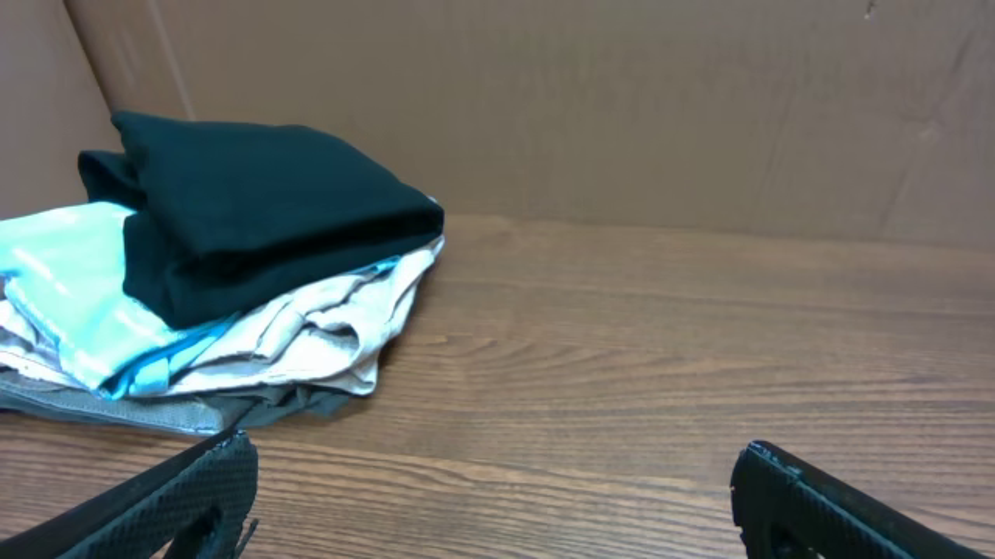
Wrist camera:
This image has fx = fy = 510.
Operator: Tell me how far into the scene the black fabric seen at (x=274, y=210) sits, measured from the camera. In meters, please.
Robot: approx. 0.334m
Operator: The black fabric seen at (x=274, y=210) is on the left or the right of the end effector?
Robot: left
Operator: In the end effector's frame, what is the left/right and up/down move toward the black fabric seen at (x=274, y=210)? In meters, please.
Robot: left by 0.150m, down by 0.033m
